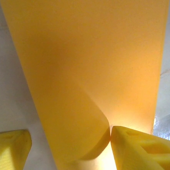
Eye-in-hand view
Q: Is the paper at pixel (95, 63) within a radius of 3.9 inches around the gripper fingertips? Format: JSON
A: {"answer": true}
